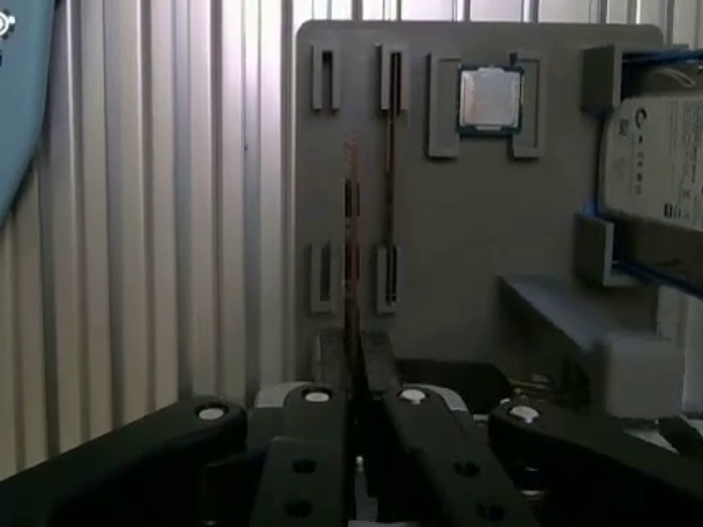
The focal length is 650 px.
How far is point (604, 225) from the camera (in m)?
0.34
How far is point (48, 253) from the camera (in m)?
0.38
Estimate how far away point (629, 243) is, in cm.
32.9
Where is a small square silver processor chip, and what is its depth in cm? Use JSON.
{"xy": [490, 90], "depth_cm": 35.1}
